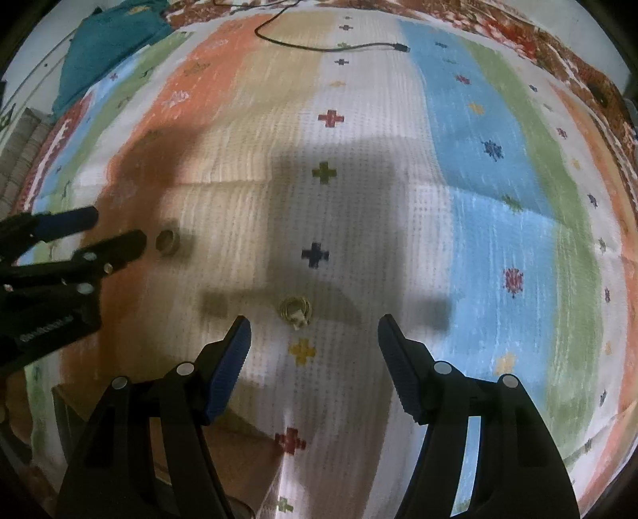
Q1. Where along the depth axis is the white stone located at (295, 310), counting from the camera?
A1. 13.7 centimetres

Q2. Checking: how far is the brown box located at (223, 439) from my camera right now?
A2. 11.5 centimetres

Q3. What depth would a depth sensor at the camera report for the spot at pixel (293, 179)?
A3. 15.9 centimetres

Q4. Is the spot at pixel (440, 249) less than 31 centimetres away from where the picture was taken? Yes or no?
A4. yes

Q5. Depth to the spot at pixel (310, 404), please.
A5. 12.1 centimetres

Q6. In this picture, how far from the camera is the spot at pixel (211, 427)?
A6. 11.8 centimetres

